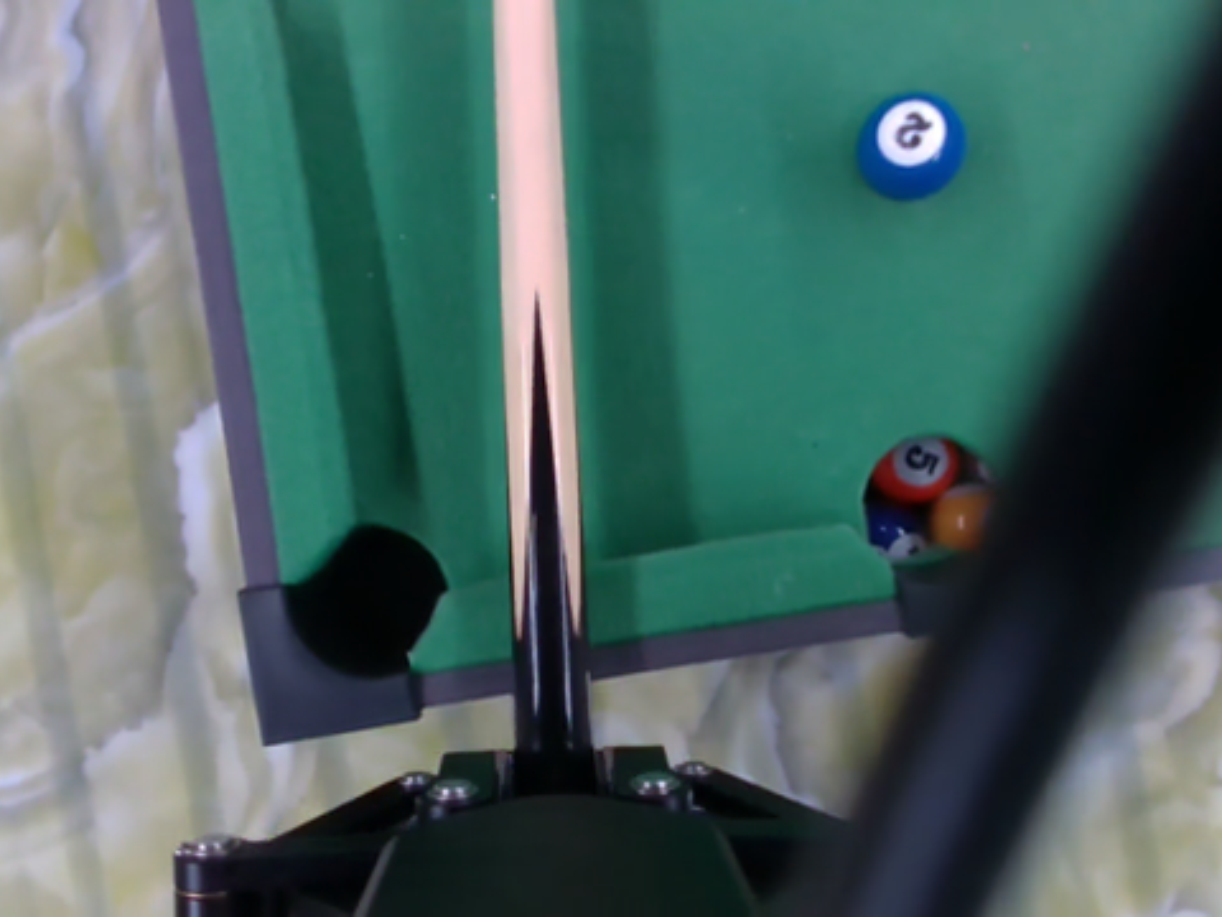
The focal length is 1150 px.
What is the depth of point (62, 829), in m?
0.355
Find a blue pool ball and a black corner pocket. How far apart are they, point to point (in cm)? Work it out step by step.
Blue pool ball: pixel (912, 141), depth ≈ 26.8 cm
Black corner pocket: pixel (362, 607), depth ≈ 28.9 cm
Gap in the image plane ≈ 17.2 cm
Depth gap = 28.9 - 26.8 = 2.1 cm
Straight-line distance = √(gap in the image plane² + depth gap²) = √(17.2² + 2.1²) = 17.3 cm
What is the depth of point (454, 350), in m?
0.294
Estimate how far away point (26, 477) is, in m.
0.353
